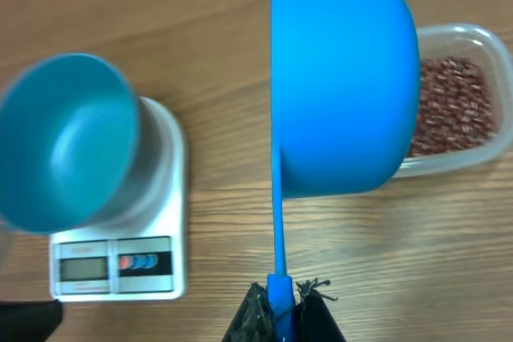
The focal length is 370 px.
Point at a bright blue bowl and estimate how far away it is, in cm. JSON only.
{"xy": [60, 142], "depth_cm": 39.1}
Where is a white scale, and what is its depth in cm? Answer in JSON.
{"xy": [118, 261], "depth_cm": 37.8}
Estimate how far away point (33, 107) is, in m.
0.36
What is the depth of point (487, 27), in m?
0.36
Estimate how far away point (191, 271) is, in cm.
37.8
